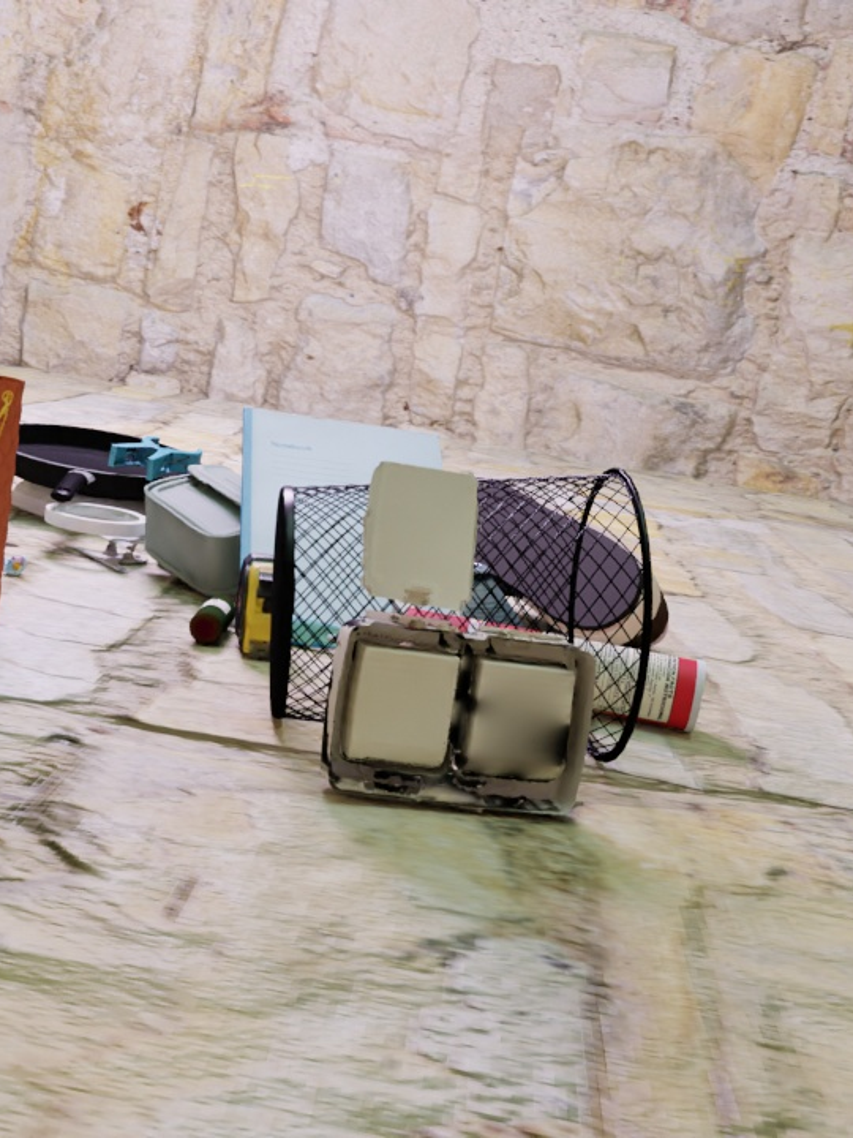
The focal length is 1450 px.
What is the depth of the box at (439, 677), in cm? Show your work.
Edge pixels: (459, 472), (459, 806)
Real span across the view ≈ 18.4 cm
Span in pixels = 806 - 472 = 334 px
Depth = focal length · real span / span in pixels = 1450 · 18.4 / 334 = 79.9 cm
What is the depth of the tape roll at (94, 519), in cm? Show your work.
Edge pixels: (44, 508), (145, 529)
Real span across the view ≈ 9.3 cm
Span in pixels = √((145 - 44)² + (529 - 508)²) = 103 px
Depth = focal length · real span / span in pixels = 1450 · 9.3 / 103 = 130.9 cm
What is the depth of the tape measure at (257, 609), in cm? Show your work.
Edge pixels: (257, 557), (251, 659)
Real span across the view ≈ 7.5 cm
Span in pixels = √((257 - 251)² + (659 - 557)²) = 102 px
Depth = focal length · real span / span in pixels = 1450 · 7.5 / 102 = 106.6 cm
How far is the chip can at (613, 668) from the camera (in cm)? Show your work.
Edge pixels: (412, 615), (706, 676)
Real span across the view ≈ 21.5 cm
Span in pixels = √((706 - 412)² + (676 - 615)²) = 300 px
Depth = focal length · real span / span in pixels = 1450 · 21.5 / 300 = 103.9 cm
